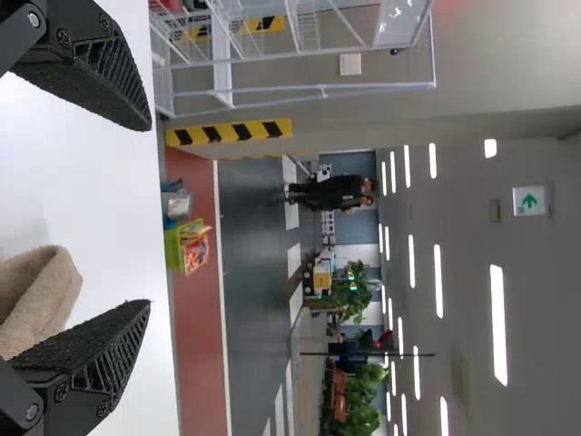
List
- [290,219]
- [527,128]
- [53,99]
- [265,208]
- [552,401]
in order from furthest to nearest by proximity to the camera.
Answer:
1. [290,219]
2. [265,208]
3. [552,401]
4. [527,128]
5. [53,99]

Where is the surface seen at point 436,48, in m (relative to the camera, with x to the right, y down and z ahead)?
(0.814, -0.924, 1.967)

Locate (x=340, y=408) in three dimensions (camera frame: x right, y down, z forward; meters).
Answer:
(1.514, 5.759, 10.516)

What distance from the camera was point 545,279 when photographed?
2939mm

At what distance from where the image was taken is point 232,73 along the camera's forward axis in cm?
216.8

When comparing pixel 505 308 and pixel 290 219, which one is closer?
pixel 505 308

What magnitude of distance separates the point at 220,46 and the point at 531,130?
2062 millimetres

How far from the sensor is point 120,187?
0.446 m

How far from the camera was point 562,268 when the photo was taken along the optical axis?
8.833 ft

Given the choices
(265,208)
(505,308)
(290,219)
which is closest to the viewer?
(505,308)

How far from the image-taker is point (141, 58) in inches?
19.98

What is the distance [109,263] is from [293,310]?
6.869 m

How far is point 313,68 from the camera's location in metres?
2.088

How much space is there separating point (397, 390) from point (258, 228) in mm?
9241

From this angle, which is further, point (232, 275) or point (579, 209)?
point (232, 275)

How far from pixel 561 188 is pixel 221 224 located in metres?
2.725

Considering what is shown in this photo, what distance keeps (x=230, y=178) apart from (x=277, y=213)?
8.053ft

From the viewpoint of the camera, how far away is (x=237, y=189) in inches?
148.59

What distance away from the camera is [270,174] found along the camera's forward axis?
18.364 feet

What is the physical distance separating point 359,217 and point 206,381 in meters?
10.283

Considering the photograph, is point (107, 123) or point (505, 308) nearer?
point (107, 123)

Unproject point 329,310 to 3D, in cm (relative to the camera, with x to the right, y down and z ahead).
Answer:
(97.4, 232.6, 866.1)

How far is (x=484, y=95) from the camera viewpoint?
1930mm
